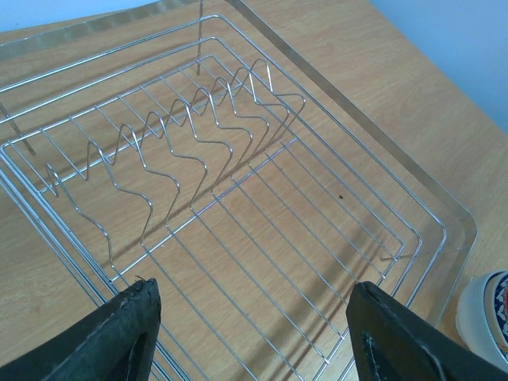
The dish rack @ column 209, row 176 lies roughly 291 mm from the fingertips.
